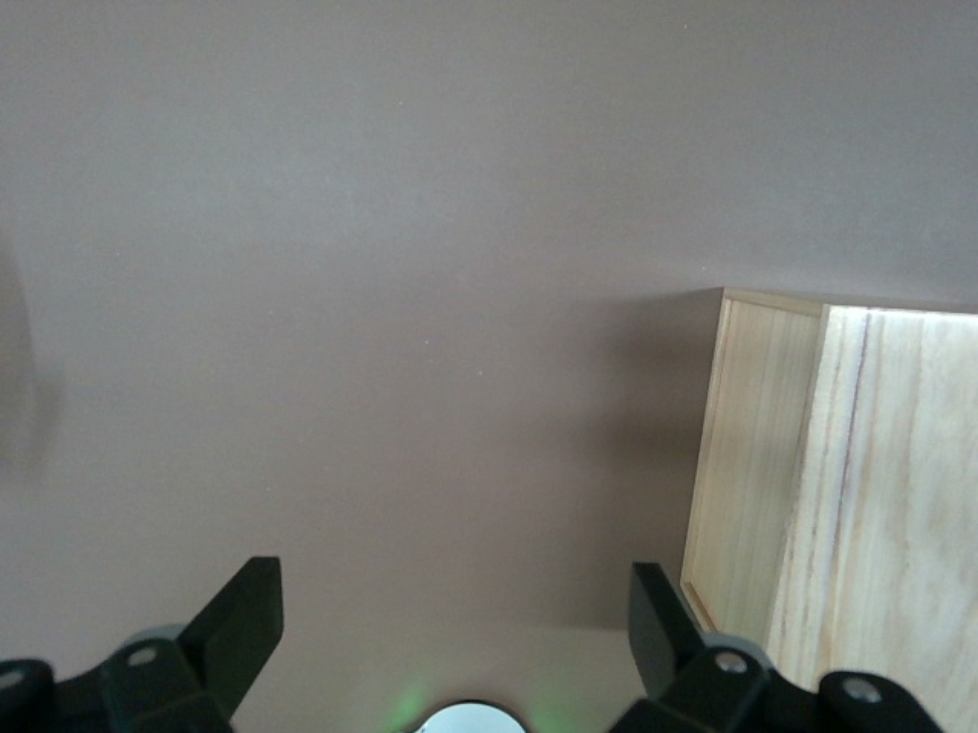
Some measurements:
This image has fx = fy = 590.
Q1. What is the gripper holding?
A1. Nothing between its fingers.

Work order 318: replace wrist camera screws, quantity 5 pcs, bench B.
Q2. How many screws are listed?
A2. 5 pcs

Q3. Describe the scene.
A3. Two black gripper fingers reach in from the bottom of the view over a plain greyish surface. A pale wooden box-like object with visible grain sits at the right, casting a soft shadow to its left. A round white object with a faint green glow around it shows at the bottom edge.

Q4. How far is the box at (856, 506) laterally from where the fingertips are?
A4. right by 28 cm

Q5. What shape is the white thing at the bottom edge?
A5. The part in view is a rounded dome shape.

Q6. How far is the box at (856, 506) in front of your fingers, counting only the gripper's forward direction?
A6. 27 cm

